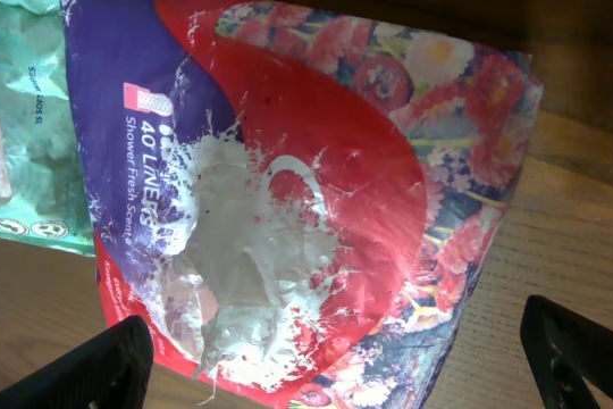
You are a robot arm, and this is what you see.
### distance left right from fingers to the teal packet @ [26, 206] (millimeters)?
Left by 123 millimeters

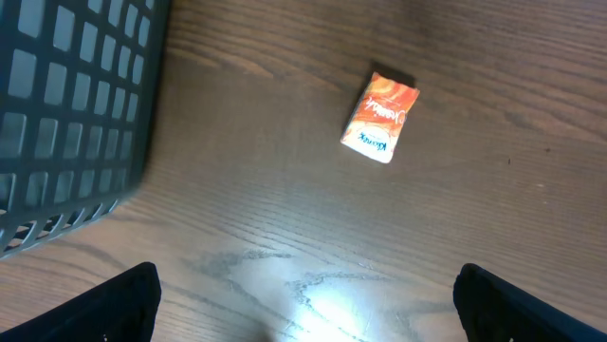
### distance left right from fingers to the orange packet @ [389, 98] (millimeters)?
Right by 77 millimeters

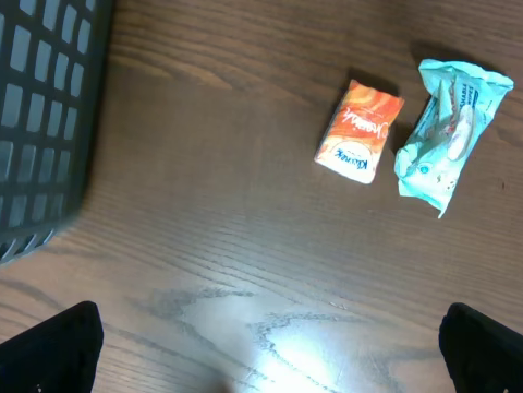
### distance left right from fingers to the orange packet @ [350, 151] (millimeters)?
Right by 66 millimeters

